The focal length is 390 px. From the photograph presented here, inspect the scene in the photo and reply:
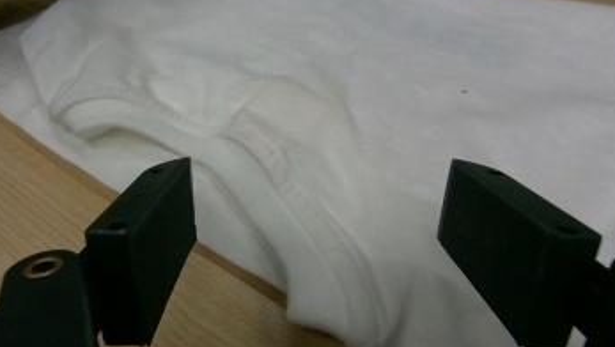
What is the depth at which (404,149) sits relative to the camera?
0.16 metres

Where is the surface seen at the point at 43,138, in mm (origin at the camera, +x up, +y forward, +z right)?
(15, 158, -114)

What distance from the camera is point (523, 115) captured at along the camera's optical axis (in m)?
0.17

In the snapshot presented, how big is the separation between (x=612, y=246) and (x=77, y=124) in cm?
20.1

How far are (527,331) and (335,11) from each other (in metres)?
0.20

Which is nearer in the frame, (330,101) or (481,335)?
(481,335)

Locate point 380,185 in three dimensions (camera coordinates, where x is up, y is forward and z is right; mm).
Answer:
(-4, 144, 26)

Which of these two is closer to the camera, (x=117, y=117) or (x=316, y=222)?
(x=316, y=222)

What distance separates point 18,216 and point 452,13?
23.5cm

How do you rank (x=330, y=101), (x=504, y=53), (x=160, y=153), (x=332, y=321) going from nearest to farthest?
1. (x=332, y=321)
2. (x=160, y=153)
3. (x=330, y=101)
4. (x=504, y=53)

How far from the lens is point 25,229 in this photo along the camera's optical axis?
0.13 metres

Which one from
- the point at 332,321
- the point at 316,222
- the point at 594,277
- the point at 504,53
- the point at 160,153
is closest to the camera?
the point at 594,277

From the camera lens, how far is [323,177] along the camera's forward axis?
0.480ft

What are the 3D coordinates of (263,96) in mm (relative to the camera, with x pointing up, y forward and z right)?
(36, 177, -21)

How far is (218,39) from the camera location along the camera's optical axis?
0.21 m

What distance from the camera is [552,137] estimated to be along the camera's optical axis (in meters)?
0.16

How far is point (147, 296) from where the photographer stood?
6.9 centimetres

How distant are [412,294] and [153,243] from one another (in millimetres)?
79

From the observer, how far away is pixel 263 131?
16.2cm

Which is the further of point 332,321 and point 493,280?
point 332,321

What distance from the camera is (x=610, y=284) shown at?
0.07 metres

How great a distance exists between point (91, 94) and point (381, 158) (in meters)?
0.13

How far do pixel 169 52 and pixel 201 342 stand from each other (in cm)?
15.3
